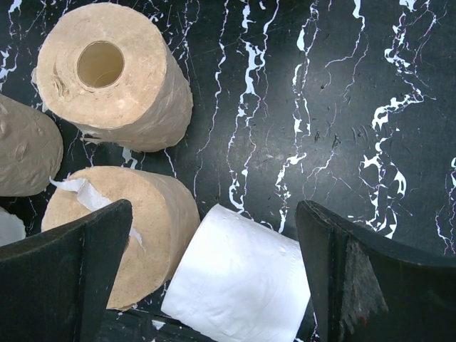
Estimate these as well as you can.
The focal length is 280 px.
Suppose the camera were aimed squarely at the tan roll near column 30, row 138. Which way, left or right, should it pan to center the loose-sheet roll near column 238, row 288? right
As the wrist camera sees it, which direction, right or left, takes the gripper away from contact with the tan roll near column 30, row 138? right
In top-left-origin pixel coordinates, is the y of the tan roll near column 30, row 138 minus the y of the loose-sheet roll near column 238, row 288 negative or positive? negative
